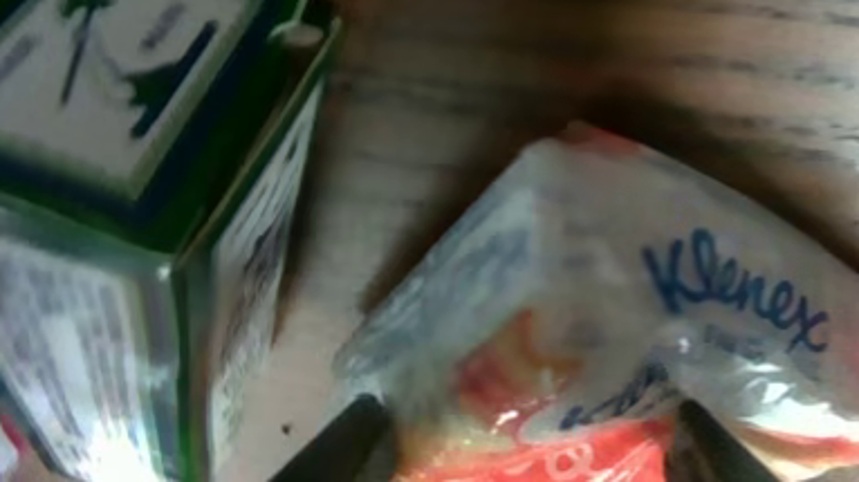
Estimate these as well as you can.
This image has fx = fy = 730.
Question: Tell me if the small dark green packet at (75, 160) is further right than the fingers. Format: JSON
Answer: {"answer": false}

